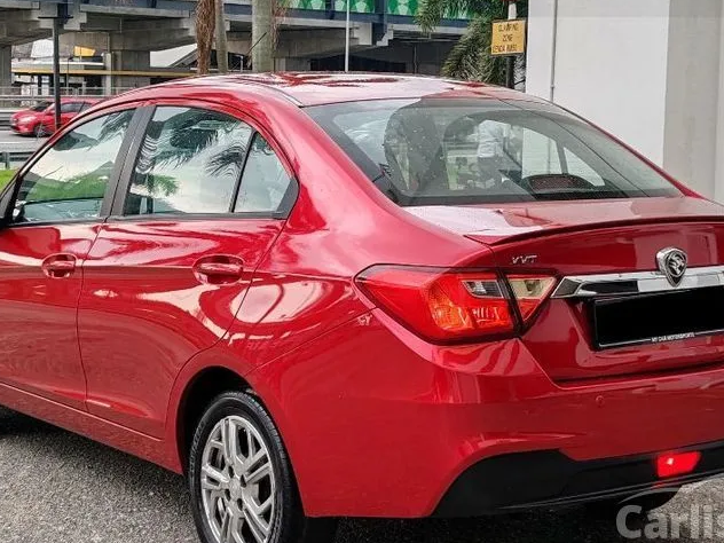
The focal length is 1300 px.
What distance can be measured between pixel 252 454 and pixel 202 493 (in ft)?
1.08

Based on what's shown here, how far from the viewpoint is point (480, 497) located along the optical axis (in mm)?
3315

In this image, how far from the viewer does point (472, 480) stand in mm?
3293

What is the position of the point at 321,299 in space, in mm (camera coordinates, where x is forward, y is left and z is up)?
(3553, 112, -77)

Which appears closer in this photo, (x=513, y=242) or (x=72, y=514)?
(x=513, y=242)

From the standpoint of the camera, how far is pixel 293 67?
69054 mm

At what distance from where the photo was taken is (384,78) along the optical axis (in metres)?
4.69

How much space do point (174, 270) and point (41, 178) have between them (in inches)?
52.8

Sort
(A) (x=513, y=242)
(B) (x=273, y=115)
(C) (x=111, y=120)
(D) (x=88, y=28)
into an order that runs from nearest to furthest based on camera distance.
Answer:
(A) (x=513, y=242), (B) (x=273, y=115), (C) (x=111, y=120), (D) (x=88, y=28)

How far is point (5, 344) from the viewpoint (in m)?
5.17

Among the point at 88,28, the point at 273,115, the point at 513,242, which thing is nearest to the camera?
the point at 513,242

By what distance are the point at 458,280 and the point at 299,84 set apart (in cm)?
143

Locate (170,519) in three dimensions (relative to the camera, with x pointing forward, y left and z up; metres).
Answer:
(4.61, 0.68, -0.88)

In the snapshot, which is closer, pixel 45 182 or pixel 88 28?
pixel 45 182

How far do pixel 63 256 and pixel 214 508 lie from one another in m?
1.24

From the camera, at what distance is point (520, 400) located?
328 centimetres

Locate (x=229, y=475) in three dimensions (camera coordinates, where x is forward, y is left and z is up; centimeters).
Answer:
(393, 40, -62)

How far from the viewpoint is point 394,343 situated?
3.34 metres

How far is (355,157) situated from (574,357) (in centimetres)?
92

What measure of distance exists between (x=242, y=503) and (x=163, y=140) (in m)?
1.36

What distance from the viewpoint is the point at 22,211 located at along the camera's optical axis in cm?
522

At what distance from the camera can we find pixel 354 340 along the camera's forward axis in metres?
3.43
